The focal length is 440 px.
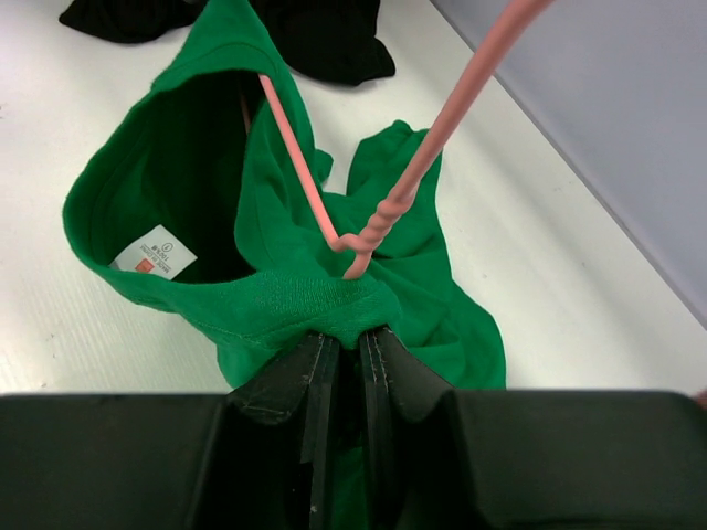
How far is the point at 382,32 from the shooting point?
0.58 meters

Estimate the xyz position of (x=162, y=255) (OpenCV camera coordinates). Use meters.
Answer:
(-0.091, -0.004, 0.211)

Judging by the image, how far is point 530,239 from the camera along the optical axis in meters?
0.48

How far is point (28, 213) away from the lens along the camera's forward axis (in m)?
0.35

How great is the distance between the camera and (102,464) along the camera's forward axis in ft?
0.10

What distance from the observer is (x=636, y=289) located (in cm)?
48.9

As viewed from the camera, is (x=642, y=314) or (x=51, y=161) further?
(x=642, y=314)

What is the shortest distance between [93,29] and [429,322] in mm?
444

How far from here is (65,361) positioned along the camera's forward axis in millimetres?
310

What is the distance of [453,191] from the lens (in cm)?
48.1

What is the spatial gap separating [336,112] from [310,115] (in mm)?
31

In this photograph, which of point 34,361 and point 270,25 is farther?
point 270,25

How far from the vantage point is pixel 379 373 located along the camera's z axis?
90 millimetres

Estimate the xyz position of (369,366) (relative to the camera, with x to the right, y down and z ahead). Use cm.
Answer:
(0.4, 2.2, 9.4)

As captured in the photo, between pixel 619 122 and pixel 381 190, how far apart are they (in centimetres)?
32.4

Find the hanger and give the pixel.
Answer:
[299, 155]

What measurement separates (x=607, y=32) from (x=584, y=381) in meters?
0.39

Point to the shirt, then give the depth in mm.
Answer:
(288, 304), 117 mm
